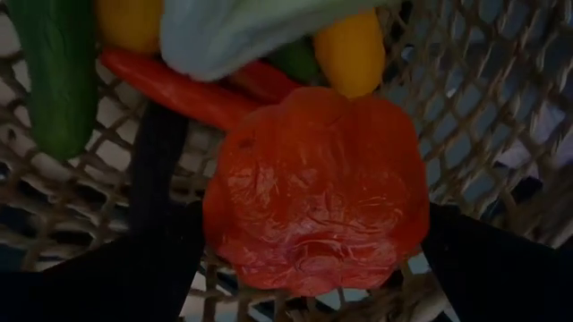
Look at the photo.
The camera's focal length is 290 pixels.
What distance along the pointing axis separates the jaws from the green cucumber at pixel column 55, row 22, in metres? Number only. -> 0.070
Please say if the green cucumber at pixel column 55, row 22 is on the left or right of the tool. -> left
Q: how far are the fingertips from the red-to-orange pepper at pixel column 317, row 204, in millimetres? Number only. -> 23
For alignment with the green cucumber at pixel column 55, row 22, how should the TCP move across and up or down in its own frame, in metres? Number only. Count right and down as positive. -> -0.133, -0.073
